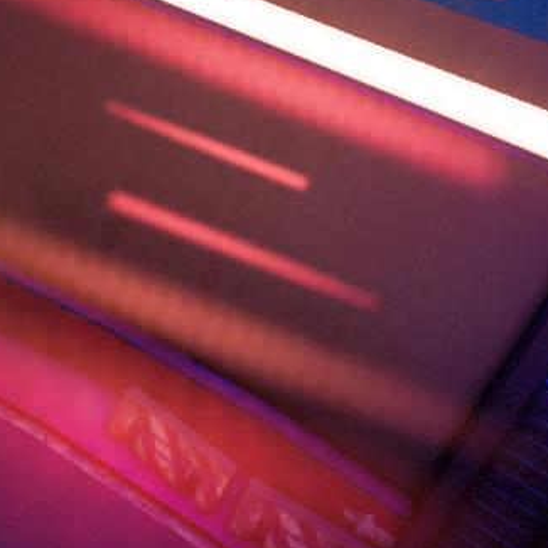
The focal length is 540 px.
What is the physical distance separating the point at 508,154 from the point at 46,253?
923 centimetres

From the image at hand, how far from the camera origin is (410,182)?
9.27 meters

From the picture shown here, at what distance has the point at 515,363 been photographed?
889 cm

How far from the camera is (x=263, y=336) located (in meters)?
11.0

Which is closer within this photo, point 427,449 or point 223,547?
point 223,547

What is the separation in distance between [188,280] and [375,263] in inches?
147

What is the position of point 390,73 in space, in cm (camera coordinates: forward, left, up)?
(905, -197, 347)

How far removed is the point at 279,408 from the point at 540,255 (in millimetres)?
5625

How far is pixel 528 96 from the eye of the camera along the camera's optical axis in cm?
800

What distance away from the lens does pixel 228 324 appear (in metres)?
11.1

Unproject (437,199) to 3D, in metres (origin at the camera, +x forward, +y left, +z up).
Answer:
(9.20, -2.68, 1.30)

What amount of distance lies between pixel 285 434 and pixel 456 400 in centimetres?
314

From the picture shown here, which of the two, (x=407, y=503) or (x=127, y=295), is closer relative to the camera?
(x=407, y=503)

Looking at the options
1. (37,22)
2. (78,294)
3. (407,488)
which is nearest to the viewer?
(37,22)

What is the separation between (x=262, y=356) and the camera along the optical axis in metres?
11.2

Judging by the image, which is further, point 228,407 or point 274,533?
point 228,407

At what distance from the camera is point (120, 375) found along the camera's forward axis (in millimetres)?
11517

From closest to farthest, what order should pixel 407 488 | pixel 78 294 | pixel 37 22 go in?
pixel 37 22, pixel 407 488, pixel 78 294

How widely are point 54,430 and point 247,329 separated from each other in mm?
4040

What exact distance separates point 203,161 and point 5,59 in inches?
182

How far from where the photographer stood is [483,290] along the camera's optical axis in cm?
942

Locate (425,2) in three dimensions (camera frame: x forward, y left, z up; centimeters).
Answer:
(771, -223, 404)

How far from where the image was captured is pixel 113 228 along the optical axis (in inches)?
433
